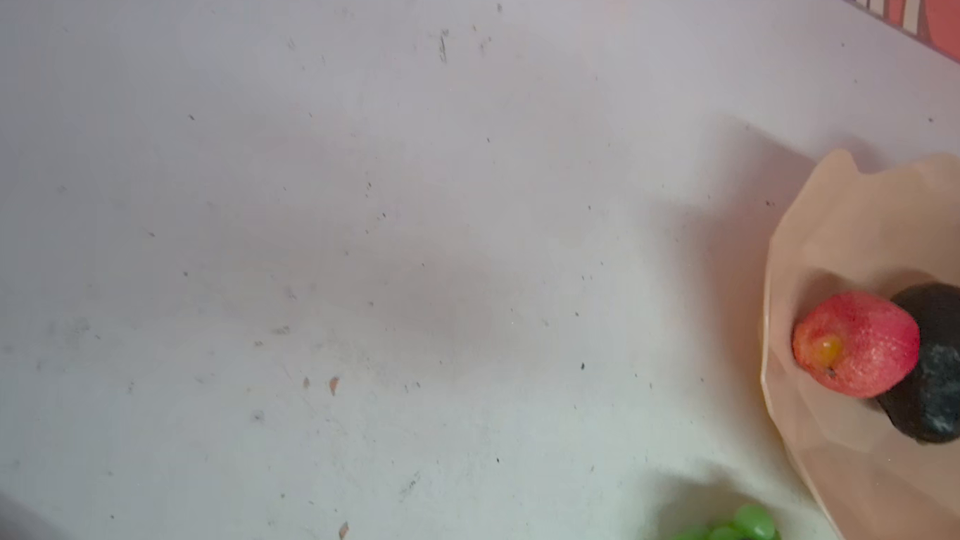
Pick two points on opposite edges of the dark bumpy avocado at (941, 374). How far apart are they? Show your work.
True size ~ 8.8 cm
Edges: (932, 442), (954, 286)
Size in the image = sqrt((954 - 932)**2 + (442 - 286)**2) = 158 px
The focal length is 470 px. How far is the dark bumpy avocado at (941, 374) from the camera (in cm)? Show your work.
Depth = focal length * true size / size in the image = 470 * 8.8 / 158 = 26.2 cm
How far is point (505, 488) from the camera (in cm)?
24.0
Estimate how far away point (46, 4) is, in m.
0.233
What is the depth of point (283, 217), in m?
0.241
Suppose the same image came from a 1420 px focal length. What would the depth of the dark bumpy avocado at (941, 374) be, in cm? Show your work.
Depth = focal length * true size / size in the image = 1420 * 8.8 / 158 = 79.1 cm
